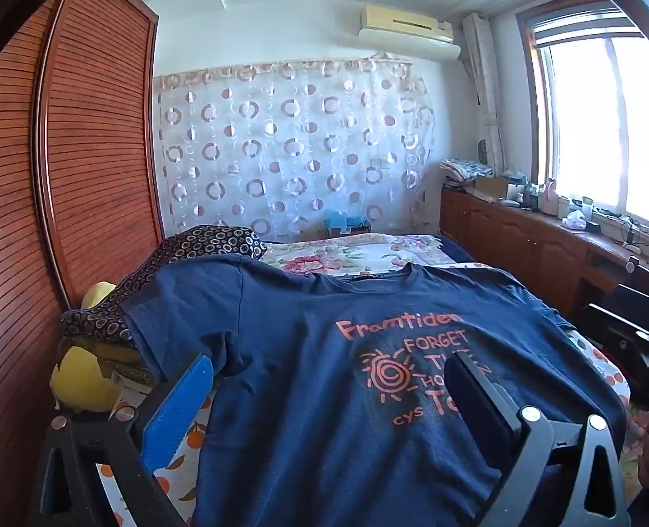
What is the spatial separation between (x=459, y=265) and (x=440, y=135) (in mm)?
1965

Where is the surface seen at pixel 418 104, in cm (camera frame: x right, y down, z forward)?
(76.5, -131.8, 192.5)

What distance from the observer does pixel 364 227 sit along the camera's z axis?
2.088 meters

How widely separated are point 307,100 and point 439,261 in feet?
4.977

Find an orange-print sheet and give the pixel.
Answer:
(172,467)

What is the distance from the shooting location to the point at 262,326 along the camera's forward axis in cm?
35.1

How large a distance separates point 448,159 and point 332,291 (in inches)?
83.76

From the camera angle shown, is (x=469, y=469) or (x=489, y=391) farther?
(x=469, y=469)

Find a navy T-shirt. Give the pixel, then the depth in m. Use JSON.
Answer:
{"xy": [316, 381], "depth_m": 0.268}

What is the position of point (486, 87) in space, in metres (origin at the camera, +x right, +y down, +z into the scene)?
(1.283, -1.436, 1.620)

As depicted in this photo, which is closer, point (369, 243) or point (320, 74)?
point (369, 243)

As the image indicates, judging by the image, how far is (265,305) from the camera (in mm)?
388

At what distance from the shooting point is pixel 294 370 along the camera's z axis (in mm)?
279

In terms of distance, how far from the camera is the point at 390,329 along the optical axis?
0.355 meters

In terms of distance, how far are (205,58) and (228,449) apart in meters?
2.421

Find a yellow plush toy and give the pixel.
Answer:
(81,381)

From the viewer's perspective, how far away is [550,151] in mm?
1389

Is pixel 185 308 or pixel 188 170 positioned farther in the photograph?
pixel 188 170

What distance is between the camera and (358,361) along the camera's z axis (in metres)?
0.301

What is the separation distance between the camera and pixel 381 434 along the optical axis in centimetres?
21.0

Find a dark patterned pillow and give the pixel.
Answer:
(190,255)
